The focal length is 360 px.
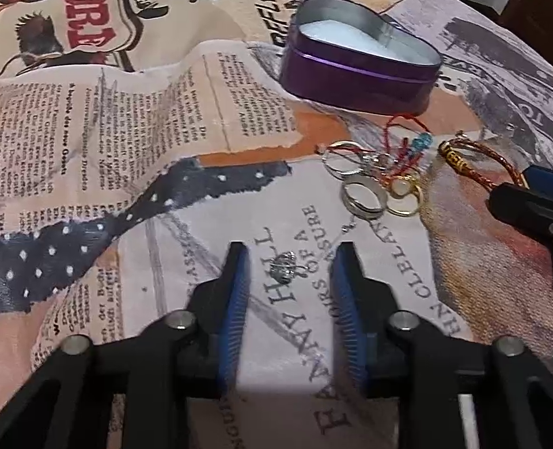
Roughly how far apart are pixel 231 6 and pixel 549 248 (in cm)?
25.4

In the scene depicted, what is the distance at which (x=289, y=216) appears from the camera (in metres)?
0.141

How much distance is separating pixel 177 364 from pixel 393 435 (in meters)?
0.072

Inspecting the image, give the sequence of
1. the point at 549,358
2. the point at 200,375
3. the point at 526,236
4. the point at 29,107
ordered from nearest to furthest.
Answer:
the point at 200,375 → the point at 549,358 → the point at 526,236 → the point at 29,107

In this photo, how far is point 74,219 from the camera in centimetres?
14.1

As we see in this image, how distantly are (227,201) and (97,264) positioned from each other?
0.191 ft

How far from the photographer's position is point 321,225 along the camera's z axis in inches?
5.53

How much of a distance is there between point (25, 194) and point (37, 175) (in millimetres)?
12

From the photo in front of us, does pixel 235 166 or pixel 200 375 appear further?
pixel 235 166

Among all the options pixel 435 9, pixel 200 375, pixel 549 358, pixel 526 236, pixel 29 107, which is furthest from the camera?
pixel 435 9

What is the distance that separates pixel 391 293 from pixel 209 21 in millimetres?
213

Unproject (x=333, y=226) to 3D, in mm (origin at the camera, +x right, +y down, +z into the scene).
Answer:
(23, 1, 141)

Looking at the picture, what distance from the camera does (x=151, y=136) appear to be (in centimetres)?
16.6

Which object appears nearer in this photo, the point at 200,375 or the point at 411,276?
the point at 200,375

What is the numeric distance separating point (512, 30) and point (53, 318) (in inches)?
94.27

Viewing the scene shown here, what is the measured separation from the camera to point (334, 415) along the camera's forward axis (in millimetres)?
98

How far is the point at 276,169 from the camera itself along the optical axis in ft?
0.507

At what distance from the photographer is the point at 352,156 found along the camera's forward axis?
0.164 meters

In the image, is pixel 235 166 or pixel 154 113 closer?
pixel 235 166

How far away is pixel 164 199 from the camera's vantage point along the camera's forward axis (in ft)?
0.448

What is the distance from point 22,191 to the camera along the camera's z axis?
13.7cm

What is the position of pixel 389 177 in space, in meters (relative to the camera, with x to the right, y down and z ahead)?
(0.053, -0.021, 0.159)

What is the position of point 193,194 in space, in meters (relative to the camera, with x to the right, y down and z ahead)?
(-0.033, -0.011, 0.138)
